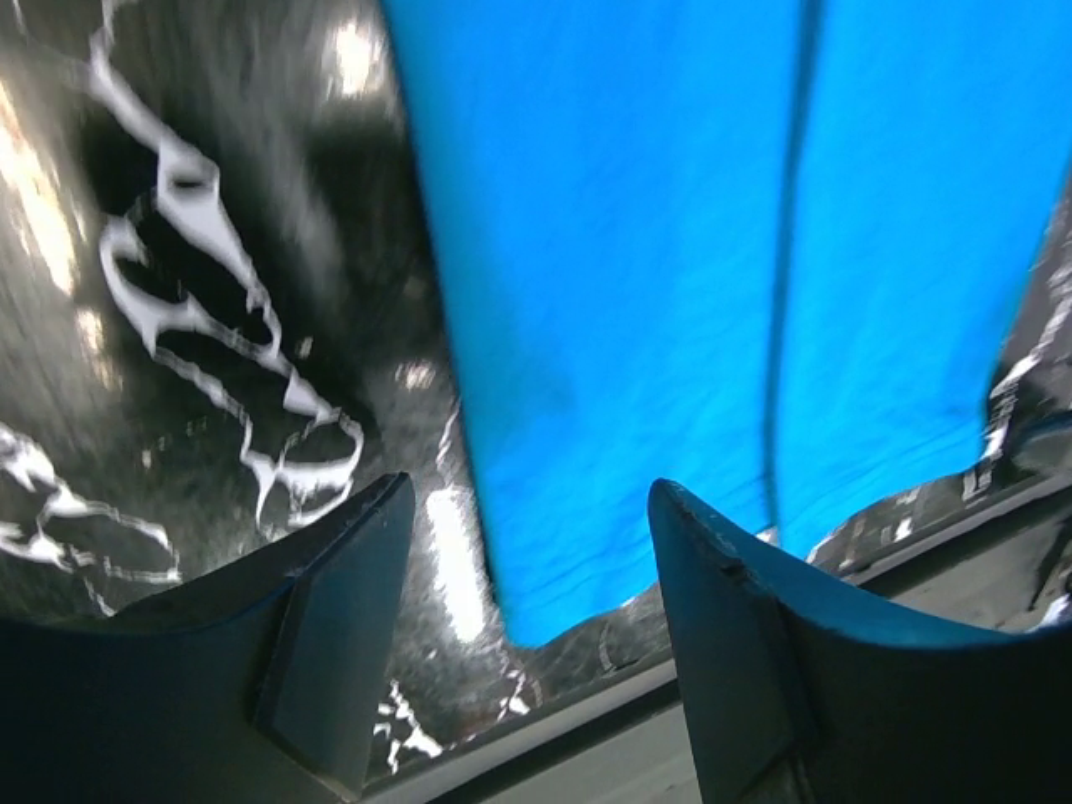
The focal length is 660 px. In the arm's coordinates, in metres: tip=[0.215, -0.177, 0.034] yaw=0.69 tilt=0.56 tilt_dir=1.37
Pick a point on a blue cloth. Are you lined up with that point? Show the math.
Blue cloth: pixel (605, 141)
Where the gripper would land: (490, 441)
Gap right in the picture ≈ 0.027 m
Gap up in the picture ≈ 0.071 m
Picture right, in the arm's axes = (cos(yaw), sin(yaw)) = (cos(0.69), sin(0.69)) = (0.771, 0.637)
Picture up, in the arm's axes = (-sin(yaw), cos(yaw)) = (-0.637, 0.771)
Move = gap right × picture right + gap up × picture up = 0.027 × (0.771, 0.637) + 0.071 × (-0.637, 0.771) = (-0.024, 0.072) m
Target = tip + move = (0.215, -0.177) + (-0.024, 0.072) = (0.191, -0.105) m
Distance to move = √((-0.024)² + 0.072²) = 0.076 m
Lined up (within 0.02 m)? 0.076 ≥ 0.02, so no
